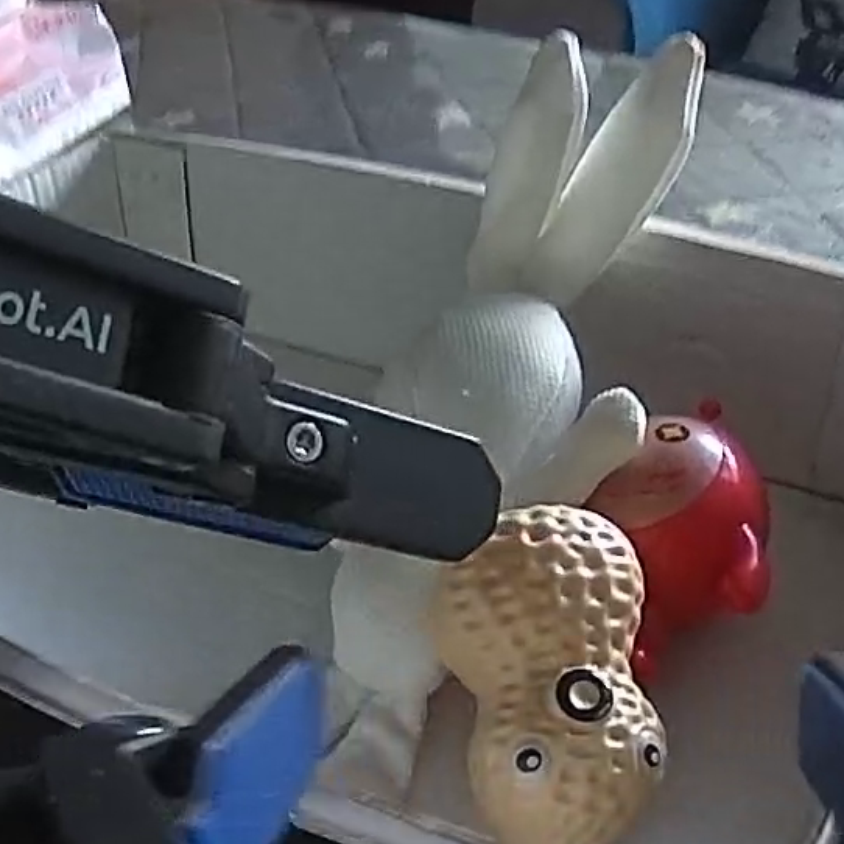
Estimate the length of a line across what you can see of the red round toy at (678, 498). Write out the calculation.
True size ≈ 4.6 cm
Edges: (654, 417), (714, 619)
Apparent size = √((714 - 654)² + (619 - 417)²) = 211 px
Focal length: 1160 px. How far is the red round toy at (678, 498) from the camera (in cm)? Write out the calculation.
Depth = focal length · true size / apparent size = 1160 · 4.6 / 211 = 25.3 cm
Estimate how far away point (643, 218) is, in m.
0.285
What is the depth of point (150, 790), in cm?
8.2
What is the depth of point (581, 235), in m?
0.285
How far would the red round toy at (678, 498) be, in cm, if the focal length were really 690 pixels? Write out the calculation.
Depth = focal length · true size / apparent size = 690 · 4.6 / 211 = 15.0 cm
